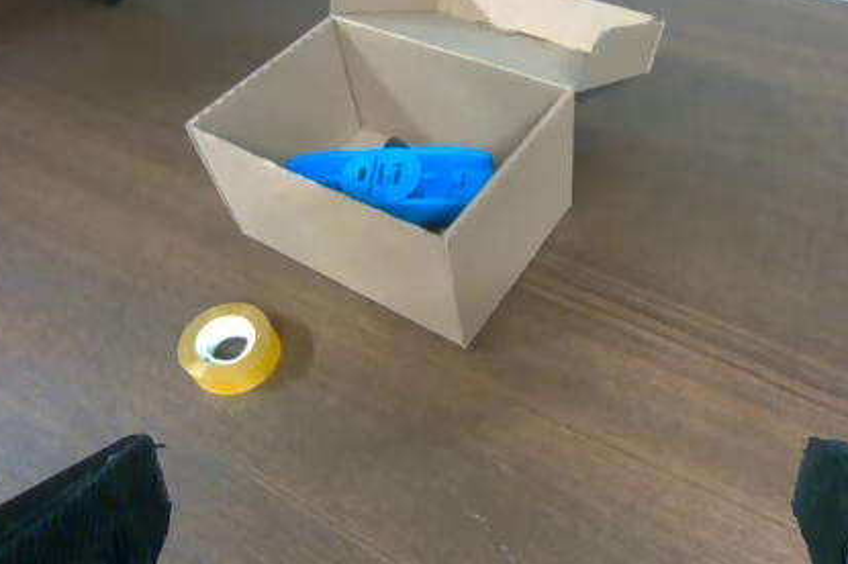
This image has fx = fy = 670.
Q1. The yellow tape roll is to the right of the end effector, true?
a. Yes
b. No
A1. b. No

